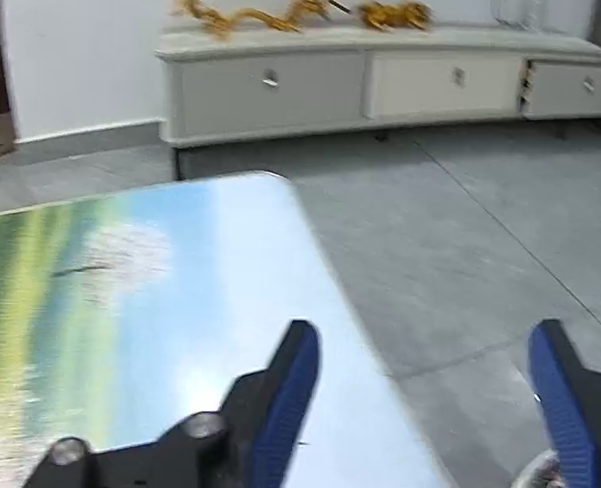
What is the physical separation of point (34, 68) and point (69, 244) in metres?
1.339

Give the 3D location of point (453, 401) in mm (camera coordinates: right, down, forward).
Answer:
(262, 289, 819)

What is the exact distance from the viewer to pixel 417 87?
1.488m

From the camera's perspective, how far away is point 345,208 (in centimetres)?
135.5

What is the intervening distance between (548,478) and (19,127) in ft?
5.988

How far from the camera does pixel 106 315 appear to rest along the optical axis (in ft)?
1.238

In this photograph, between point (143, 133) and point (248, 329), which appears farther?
point (143, 133)

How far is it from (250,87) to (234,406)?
136.2cm

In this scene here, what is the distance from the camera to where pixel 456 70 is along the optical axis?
147.7 cm

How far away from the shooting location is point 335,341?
353 millimetres

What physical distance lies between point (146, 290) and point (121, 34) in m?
1.346

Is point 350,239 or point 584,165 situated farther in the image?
point 584,165

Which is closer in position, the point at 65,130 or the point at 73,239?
the point at 73,239

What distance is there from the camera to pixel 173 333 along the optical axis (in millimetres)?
362

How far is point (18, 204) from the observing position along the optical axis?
138.1 cm

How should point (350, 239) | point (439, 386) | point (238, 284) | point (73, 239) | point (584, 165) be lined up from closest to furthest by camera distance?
point (238, 284) → point (73, 239) → point (439, 386) → point (350, 239) → point (584, 165)

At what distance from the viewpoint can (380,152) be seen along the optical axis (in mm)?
1642

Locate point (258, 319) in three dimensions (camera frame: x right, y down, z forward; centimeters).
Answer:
(-3.4, 5.8, 37.4)

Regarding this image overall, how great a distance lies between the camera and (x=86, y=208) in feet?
1.651

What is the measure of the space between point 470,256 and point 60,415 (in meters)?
1.048

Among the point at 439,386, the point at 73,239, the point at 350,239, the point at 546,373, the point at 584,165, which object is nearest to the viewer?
the point at 546,373

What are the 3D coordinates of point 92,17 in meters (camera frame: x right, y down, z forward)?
(-0.725, -0.699, 1.381)

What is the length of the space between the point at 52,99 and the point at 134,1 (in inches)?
17.53
